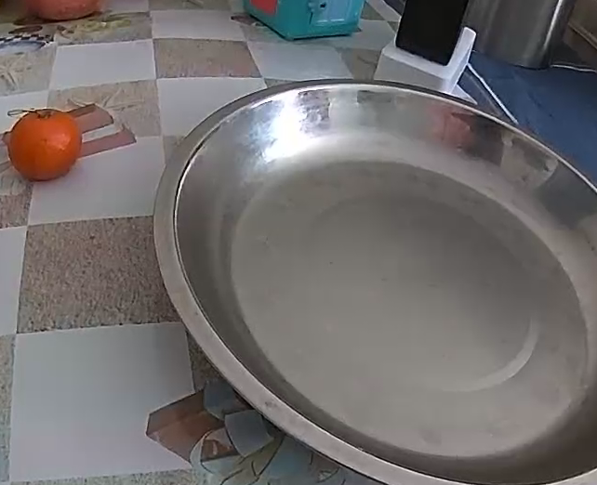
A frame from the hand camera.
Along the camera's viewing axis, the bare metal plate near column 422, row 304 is 24.3 cm out.
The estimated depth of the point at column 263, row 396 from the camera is 16.1 cm.
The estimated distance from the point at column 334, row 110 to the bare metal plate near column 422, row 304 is 11.7 cm.
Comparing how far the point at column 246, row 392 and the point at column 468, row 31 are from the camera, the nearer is the point at column 246, row 392.
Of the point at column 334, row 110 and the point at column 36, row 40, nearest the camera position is the point at column 334, row 110.
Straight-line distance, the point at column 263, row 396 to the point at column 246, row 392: 0.5 cm.
